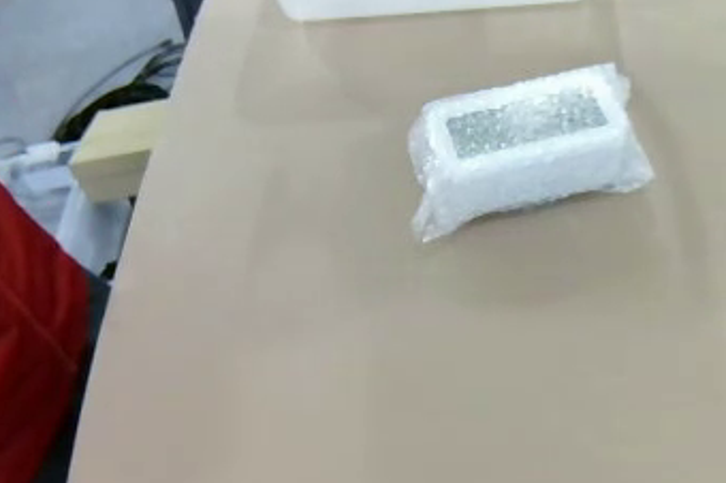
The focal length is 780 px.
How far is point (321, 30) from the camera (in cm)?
68.9
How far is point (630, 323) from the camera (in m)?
0.505
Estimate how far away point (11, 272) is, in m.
0.626
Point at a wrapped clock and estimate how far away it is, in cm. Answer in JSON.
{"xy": [526, 148], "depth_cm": 51.8}
